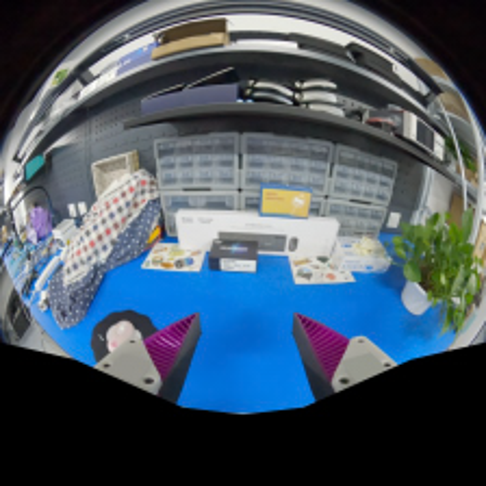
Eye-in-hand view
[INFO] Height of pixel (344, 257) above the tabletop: 2.4 inches
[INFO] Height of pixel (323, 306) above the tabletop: 0.0 inches
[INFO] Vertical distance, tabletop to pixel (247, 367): 0.0 inches
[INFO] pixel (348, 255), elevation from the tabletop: 2.6 inches
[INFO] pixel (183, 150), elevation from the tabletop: 13.3 inches
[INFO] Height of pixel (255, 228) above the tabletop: 4.0 inches
